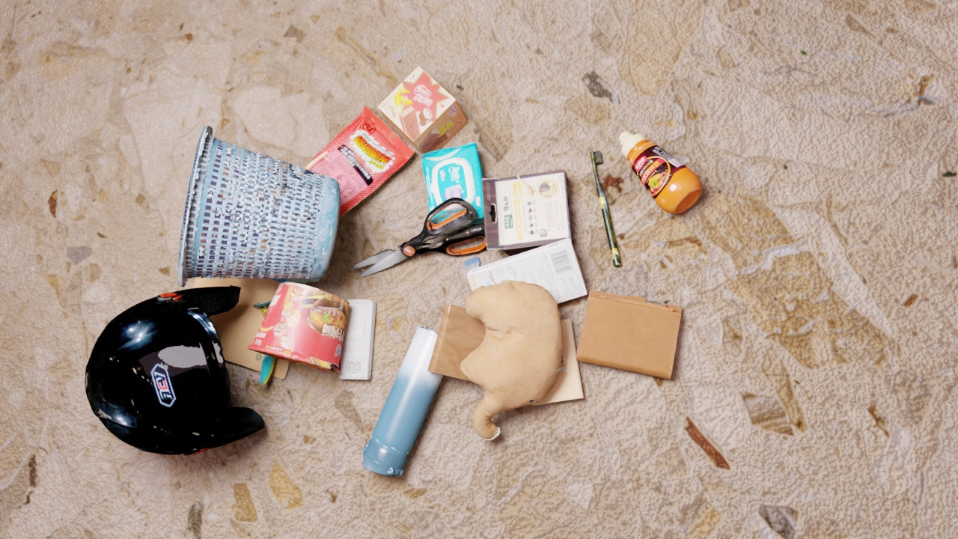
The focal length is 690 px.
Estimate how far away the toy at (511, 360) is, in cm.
94.4
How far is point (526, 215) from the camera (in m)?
0.998
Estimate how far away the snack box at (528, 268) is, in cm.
99.3
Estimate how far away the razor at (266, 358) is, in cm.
107.6
